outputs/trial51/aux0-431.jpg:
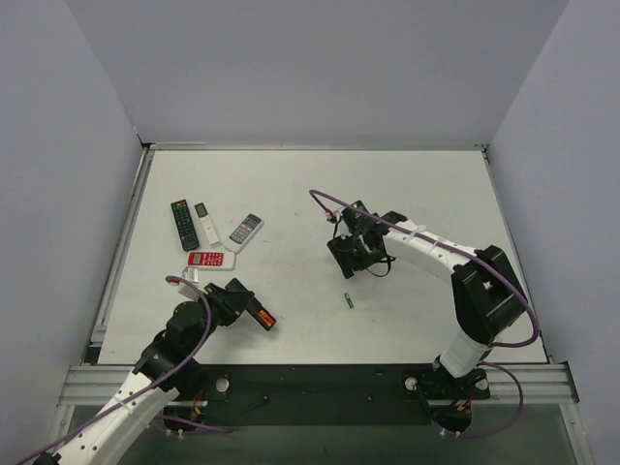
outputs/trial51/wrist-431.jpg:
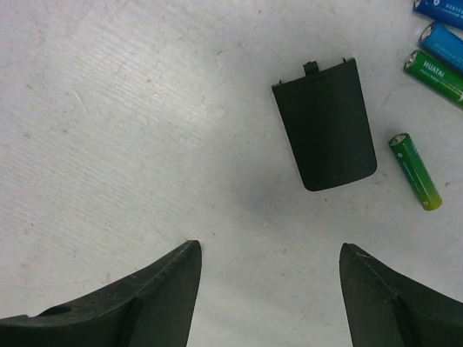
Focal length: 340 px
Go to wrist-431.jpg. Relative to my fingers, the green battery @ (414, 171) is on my right.
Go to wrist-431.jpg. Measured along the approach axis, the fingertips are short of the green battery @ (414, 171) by 1.5 in.
